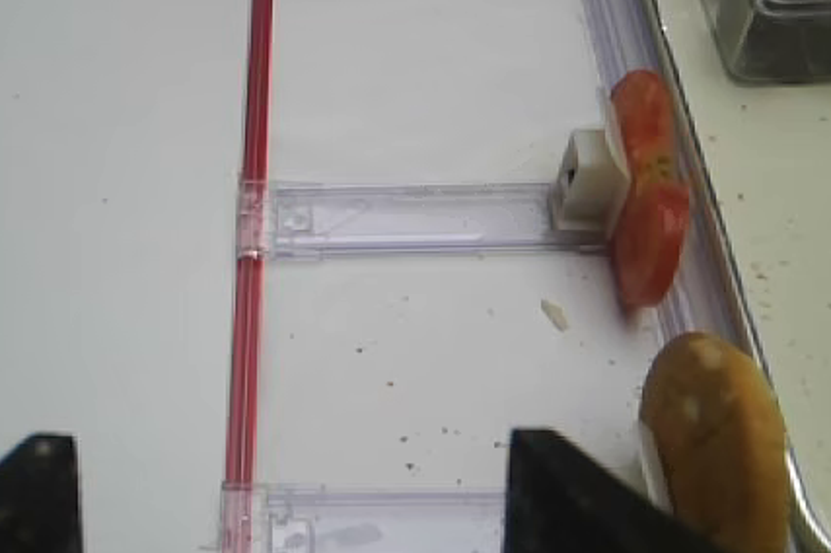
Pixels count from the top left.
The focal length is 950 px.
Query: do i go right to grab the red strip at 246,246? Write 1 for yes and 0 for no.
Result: 0
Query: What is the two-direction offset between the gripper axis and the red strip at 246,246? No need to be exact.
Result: 2 cm to the left, then 6 cm down.
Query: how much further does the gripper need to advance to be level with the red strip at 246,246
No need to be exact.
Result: About 28 cm.
